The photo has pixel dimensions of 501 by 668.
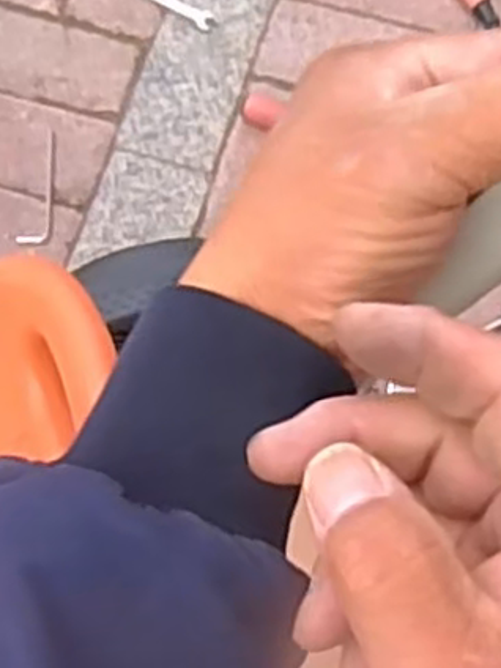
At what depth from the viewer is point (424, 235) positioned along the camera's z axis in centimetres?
27.4

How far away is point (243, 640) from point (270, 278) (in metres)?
0.095

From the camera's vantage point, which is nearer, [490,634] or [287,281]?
[490,634]

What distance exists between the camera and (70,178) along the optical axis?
99.7cm

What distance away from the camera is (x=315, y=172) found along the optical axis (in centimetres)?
27.7

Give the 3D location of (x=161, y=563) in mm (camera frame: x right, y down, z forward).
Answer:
(-21, 55, 246)

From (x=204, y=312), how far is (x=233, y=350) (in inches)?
0.52

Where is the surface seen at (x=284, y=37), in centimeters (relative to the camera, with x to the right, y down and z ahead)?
(3.1, -28.5, 106.3)

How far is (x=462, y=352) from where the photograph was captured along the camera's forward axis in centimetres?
23.6

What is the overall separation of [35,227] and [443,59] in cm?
71.6

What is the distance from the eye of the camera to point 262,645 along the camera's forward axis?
0.261m

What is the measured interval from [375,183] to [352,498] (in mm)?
83

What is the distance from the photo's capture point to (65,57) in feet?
3.424

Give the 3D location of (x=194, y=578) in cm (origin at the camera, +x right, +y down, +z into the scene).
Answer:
(-1.3, 5.9, 24.8)

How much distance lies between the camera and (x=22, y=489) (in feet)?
0.844

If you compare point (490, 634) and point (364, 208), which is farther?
point (364, 208)

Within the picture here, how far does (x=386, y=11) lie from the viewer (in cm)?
107.4

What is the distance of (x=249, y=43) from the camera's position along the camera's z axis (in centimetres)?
105.9

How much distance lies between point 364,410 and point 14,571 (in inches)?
3.69

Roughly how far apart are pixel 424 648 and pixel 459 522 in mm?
61
